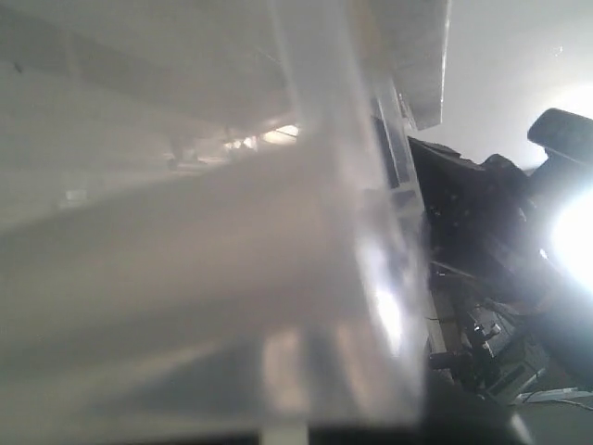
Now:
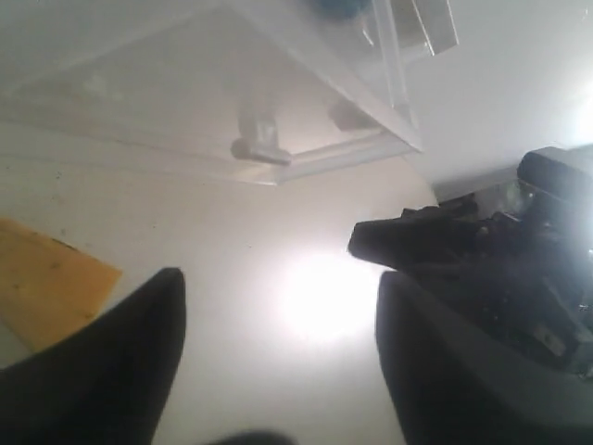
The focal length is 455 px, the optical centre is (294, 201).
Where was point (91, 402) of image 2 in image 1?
on the gripper
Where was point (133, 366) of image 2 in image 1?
on the gripper
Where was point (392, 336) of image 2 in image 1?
on the gripper
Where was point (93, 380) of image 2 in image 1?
on the gripper
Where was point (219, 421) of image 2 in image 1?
out of view
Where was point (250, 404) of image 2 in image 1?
out of view
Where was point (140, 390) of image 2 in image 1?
on the gripper
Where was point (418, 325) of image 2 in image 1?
on the gripper
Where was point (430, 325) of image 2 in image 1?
on the gripper
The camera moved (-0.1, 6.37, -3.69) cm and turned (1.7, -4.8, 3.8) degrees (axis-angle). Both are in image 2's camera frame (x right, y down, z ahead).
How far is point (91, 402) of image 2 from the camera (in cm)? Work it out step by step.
Same point in image 1: it moves with the camera, so can't triangulate
Depth by eye ≈ 6.3 cm
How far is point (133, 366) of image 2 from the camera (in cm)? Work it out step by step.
Same point in image 1: it moves with the camera, so can't triangulate
Depth by eye ≈ 8.2 cm
